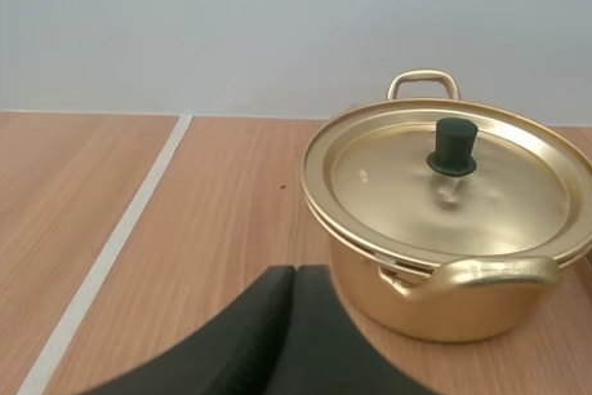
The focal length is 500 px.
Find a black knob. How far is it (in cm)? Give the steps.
Pixel: (450, 160)
Opposite edges: (451, 176), (453, 118)
Size in pixels = √((453 − 451)² + (176 − 118)²) = 58 px
Actual size ≈ 3.2 cm
Depth = focal length × actual size / size in pixels = 500 × 3.2 / 58 = 27.6 cm
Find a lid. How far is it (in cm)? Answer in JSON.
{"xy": [431, 183], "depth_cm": 27.1}
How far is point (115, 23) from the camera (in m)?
0.441
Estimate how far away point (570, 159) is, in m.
0.304
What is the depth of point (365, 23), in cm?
44.2
